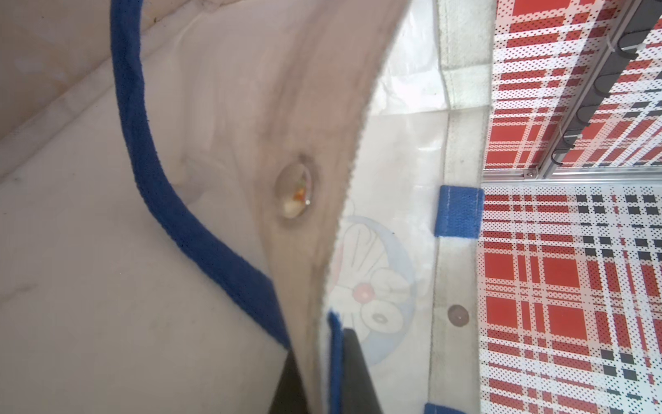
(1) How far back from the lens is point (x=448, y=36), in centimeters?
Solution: 17.7 centimeters.
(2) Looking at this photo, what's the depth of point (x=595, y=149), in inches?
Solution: 27.9 inches.
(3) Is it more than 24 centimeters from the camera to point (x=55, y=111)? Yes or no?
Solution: No.
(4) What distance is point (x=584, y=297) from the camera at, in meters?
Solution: 0.746 meters.
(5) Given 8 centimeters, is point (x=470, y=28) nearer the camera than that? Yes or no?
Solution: No.
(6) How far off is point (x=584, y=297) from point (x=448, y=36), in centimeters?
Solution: 86.5 centimeters.
